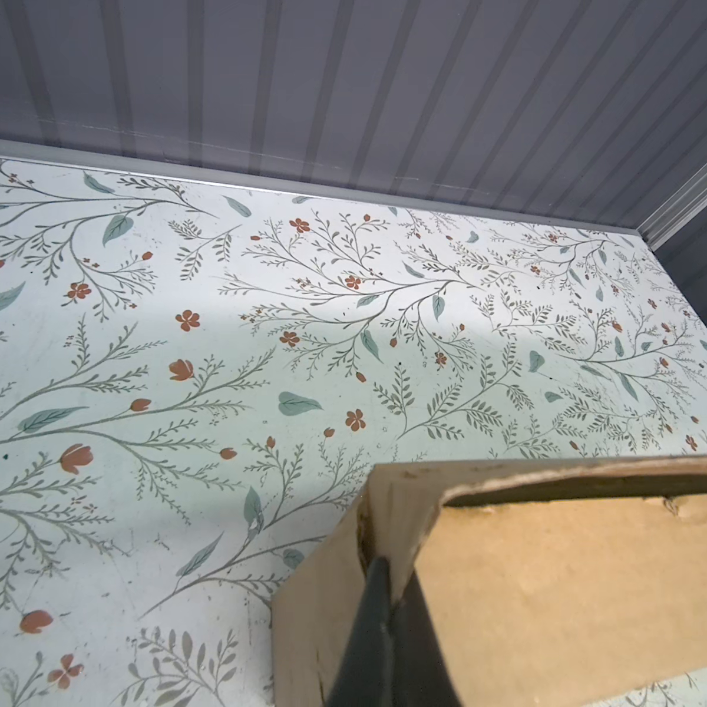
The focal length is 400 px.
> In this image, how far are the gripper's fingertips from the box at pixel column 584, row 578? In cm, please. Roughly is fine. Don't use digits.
seven centimetres
